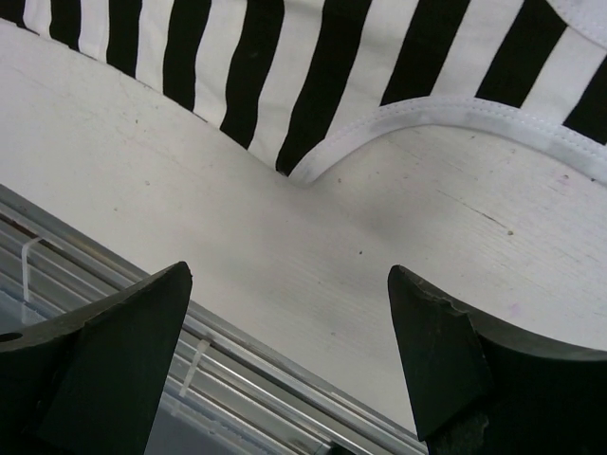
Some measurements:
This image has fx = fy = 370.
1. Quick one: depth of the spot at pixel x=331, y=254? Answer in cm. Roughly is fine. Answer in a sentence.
The depth is 22 cm.
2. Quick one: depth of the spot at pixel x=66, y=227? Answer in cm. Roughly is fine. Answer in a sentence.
The depth is 29 cm.
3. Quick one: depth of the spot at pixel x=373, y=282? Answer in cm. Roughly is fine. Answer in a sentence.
The depth is 22 cm.
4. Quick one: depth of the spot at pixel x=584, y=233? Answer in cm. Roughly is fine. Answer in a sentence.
The depth is 18 cm.
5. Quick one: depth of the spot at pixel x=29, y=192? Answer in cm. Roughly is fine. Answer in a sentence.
The depth is 28 cm.
